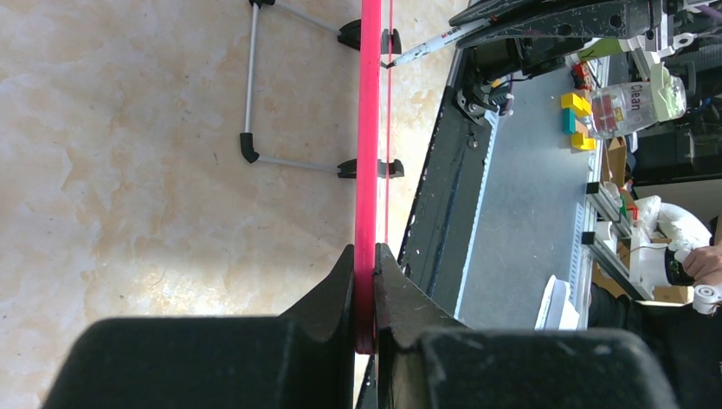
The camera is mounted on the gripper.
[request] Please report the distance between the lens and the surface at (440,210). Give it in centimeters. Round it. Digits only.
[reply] 49
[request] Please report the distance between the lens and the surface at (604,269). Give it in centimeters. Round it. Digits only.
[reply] 91
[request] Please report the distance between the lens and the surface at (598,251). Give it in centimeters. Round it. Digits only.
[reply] 84
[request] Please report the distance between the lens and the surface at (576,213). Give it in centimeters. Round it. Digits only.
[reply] 80
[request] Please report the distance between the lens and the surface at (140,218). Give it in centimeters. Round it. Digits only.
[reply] 27
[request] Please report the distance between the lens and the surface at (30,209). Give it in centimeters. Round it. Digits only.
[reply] 23
